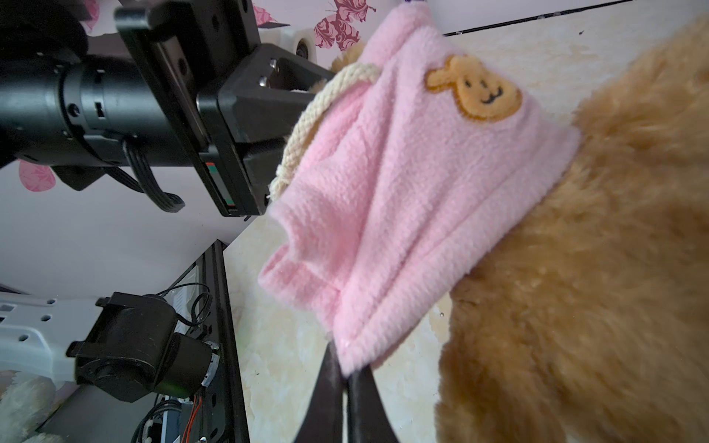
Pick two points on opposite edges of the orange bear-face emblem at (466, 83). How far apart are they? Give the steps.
Real size ≈ 2.7 cm
Edge pixels: (442, 66), (511, 115)
Size in pixels = √((511 − 442)² + (115 − 66)²) = 85 px
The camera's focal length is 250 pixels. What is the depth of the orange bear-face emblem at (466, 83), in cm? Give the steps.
Distance = focal length × real size / size in pixels = 250 × 2.7 / 85 = 7.9 cm
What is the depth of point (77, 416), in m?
0.466
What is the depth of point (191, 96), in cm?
10.6
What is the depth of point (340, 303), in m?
0.085
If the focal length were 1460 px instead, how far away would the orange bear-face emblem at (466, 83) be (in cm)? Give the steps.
Distance = focal length × real size / size in pixels = 1460 × 2.7 / 85 = 46.4 cm
